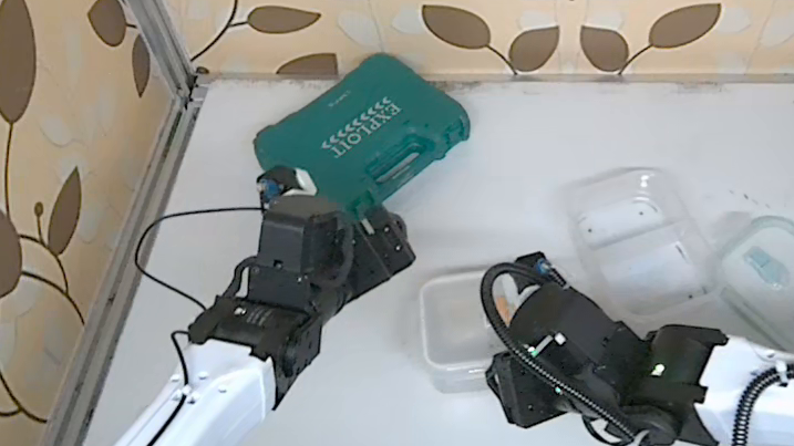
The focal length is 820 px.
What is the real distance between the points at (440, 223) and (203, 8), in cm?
46.3
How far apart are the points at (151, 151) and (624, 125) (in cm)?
69.9
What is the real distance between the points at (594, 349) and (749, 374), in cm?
11.9
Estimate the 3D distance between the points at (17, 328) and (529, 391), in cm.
57.2
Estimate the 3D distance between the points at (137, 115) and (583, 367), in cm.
76.9
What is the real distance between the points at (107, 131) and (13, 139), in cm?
20.5
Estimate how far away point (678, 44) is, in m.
1.22
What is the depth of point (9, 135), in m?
0.87
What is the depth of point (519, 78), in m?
1.27
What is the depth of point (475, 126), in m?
1.17
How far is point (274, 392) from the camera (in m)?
0.59
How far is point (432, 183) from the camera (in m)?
1.12
